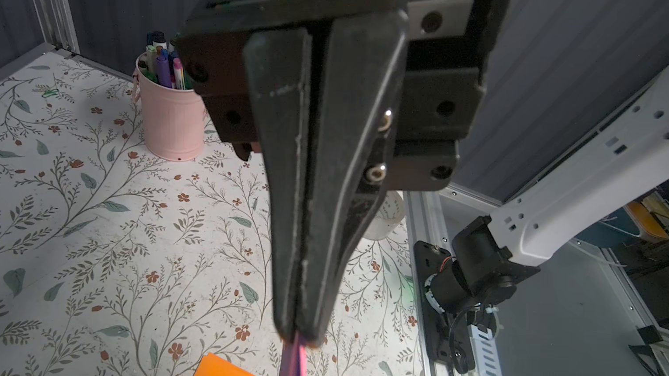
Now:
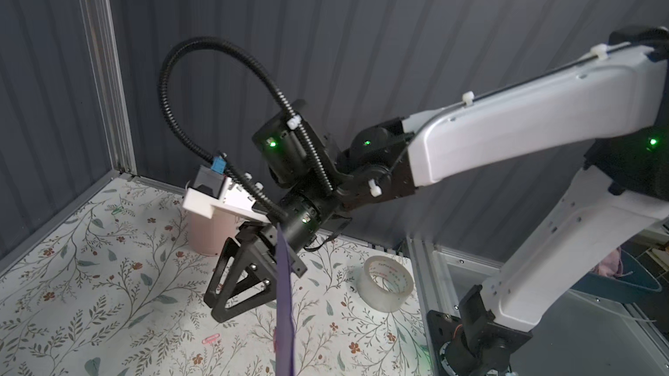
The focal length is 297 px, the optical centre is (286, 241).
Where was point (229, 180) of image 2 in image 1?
moved
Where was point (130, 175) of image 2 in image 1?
[70, 53]
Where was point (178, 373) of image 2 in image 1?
[127, 291]
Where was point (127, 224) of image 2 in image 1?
[63, 111]
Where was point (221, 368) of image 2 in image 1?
[181, 288]
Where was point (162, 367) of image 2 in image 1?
[107, 284]
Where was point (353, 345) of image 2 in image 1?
hidden
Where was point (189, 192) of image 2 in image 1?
moved
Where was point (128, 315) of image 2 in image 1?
[63, 222]
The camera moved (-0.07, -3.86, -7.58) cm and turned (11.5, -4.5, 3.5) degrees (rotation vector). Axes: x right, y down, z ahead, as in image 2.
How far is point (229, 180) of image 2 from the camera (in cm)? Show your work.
In image 1: it moved, so can't triangulate
Depth ~ 30.5 cm
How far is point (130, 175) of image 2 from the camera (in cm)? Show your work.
In image 1: (70, 53)
Lens distortion: small, but non-square pixels can throw off triangulation
Depth ~ 72.6 cm
